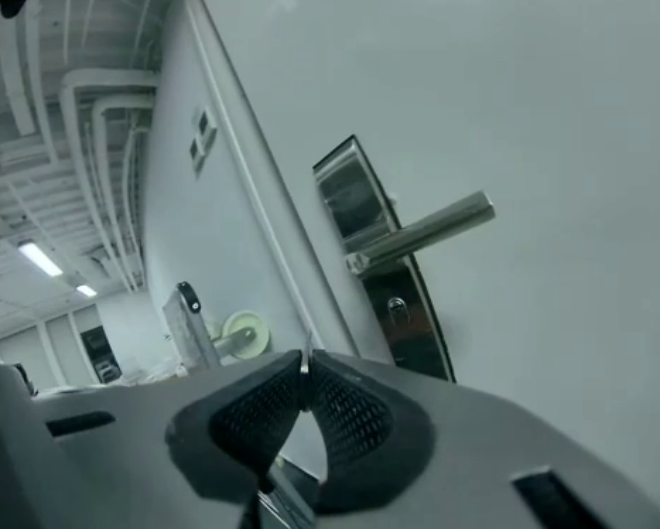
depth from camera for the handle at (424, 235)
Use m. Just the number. 0.149
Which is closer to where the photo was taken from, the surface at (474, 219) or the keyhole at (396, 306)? surface at (474, 219)
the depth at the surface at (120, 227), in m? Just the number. 1.721
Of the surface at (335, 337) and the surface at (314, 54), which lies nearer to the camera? surface at (314, 54)
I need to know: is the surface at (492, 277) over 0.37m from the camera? No
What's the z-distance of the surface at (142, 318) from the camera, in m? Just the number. 3.450
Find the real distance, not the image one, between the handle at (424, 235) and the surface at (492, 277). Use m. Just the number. 0.099
